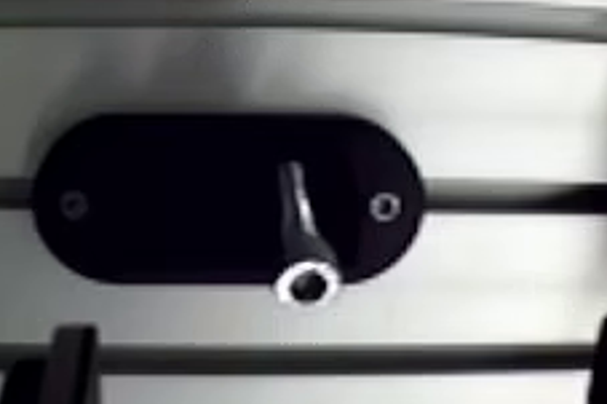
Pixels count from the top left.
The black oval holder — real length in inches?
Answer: 4.1 in.
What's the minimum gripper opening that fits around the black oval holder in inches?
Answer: 1.7 in.
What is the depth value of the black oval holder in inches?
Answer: 10.3 in.
